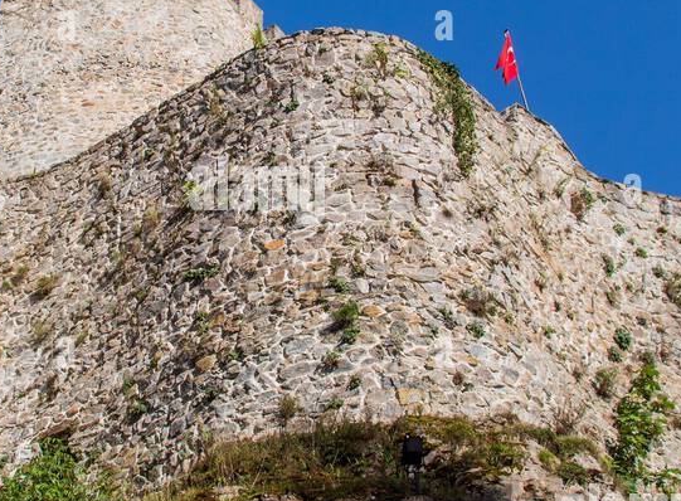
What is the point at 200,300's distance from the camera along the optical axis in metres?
15.7

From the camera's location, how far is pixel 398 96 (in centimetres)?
1727

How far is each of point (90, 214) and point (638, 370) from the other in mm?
10596

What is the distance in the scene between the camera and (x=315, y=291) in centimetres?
1463

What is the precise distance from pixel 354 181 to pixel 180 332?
345cm

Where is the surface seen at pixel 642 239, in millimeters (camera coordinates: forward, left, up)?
(22349, -6208, 226)

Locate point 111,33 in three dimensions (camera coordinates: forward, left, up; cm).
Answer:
(2804, 619, 587)

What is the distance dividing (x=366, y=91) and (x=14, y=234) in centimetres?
829

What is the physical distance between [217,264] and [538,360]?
4.91 m

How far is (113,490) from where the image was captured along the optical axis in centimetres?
1449

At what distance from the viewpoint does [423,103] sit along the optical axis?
17489 millimetres

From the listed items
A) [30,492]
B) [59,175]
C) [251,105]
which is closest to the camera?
[30,492]

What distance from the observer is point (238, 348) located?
14.6 m

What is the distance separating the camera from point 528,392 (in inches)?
568

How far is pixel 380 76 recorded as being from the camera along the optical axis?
17.4 metres

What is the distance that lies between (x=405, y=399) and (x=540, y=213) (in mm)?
7911

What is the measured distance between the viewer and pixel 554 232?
20.3 meters

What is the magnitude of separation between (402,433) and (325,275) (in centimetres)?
306

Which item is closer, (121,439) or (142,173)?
(121,439)

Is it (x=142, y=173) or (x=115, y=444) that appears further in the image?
(x=142, y=173)

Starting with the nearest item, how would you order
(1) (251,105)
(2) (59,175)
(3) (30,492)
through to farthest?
(3) (30,492)
(1) (251,105)
(2) (59,175)

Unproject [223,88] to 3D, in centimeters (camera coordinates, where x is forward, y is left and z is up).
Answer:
(1873, 210, 290)

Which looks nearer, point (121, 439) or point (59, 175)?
point (121, 439)
